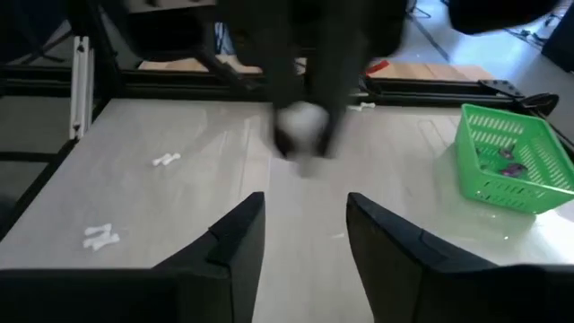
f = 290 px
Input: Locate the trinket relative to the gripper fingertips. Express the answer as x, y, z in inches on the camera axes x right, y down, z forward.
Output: (-0.3, -1.1, -1.5)
